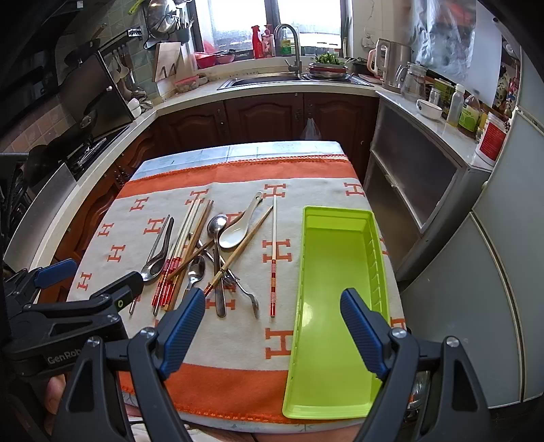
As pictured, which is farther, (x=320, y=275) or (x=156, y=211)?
(x=156, y=211)

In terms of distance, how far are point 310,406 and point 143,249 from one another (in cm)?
39.3

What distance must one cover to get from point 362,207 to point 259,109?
73.0cm

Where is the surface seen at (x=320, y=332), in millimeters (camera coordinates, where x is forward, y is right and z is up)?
(249, 63, -129)

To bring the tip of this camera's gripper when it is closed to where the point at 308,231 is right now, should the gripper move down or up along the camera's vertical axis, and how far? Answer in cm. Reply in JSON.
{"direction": "up", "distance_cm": 4.1}

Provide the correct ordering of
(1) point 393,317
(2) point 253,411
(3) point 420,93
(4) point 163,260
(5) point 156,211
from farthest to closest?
(3) point 420,93
(5) point 156,211
(4) point 163,260
(1) point 393,317
(2) point 253,411

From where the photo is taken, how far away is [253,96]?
782 mm

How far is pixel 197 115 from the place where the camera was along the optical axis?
82.4 cm

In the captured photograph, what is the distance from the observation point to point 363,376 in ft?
0.662

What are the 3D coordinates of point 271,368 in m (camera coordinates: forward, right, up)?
(0.223, -0.001, -0.169)

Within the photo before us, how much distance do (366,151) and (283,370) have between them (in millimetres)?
1120

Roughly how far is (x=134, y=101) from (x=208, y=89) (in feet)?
1.306

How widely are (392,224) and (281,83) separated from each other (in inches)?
32.24

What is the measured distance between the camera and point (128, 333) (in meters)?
0.253

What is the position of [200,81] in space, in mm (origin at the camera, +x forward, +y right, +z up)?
(989, -455, 964)

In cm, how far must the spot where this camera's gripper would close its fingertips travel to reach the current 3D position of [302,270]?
14.0

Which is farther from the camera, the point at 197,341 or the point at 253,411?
the point at 197,341

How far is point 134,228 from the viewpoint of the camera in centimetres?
39.7

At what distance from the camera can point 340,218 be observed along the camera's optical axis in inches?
13.11

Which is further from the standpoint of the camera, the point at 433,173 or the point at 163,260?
the point at 433,173

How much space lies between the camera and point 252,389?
8.07 inches

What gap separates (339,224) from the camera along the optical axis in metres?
0.342

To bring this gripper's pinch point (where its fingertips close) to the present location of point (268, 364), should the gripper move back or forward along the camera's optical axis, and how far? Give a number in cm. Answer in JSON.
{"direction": "forward", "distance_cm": 9.7}

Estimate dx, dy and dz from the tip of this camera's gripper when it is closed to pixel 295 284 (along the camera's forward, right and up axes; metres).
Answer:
(0.168, 0.032, -0.036)

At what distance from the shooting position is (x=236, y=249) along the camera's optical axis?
0.331 m

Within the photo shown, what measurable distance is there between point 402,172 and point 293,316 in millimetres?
744

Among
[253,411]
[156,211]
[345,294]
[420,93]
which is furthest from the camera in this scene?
[420,93]
